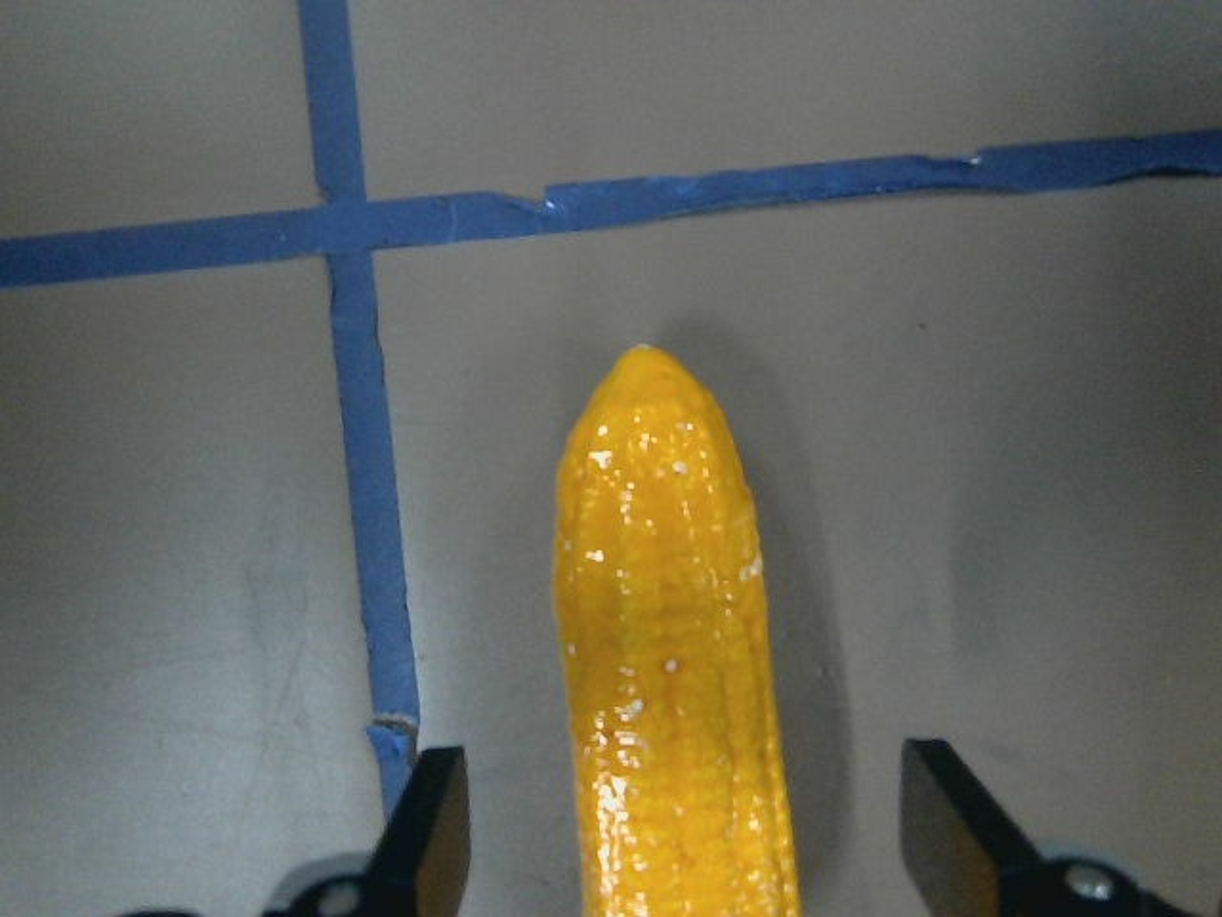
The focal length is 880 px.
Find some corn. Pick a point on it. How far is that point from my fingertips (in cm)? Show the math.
Where the fingertips would meet: pixel (682, 784), depth ~ 16.0 cm
Corn: pixel (669, 631), depth ~ 15.5 cm
Forward = object depth - fingertip depth = 15.5 - 16.0 = -0.5 cm
Right of the fingertips ~ -0.3 cm
Down from the fingertips ~ -2.9 cm
Total distance = sqrt(forward**2 + right**2 + down**2) = sqrt((-0.5)**2 + (-0.3)**2 + (-2.9)**2) = 3.0 cm
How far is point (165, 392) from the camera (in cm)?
18.4
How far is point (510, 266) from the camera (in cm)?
18.2
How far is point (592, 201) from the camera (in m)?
0.181
